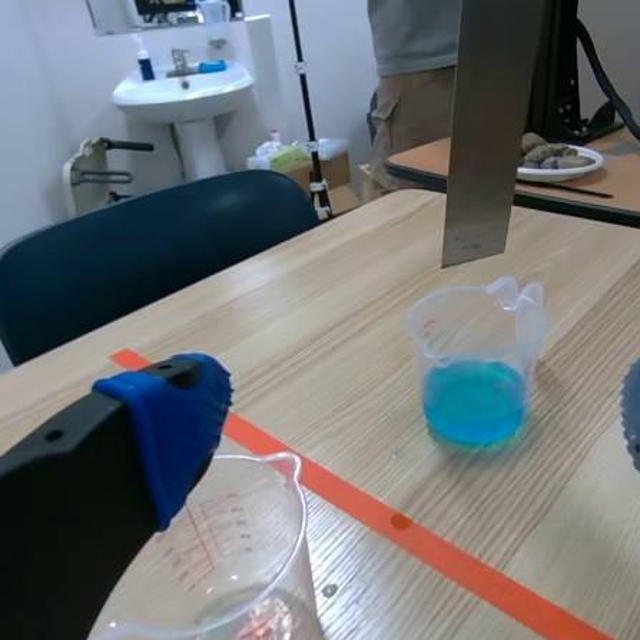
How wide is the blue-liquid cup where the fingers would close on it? It's about 77mm across.
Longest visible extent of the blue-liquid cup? Roughly 112mm.
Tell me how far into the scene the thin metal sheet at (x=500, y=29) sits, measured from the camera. Around 265mm.
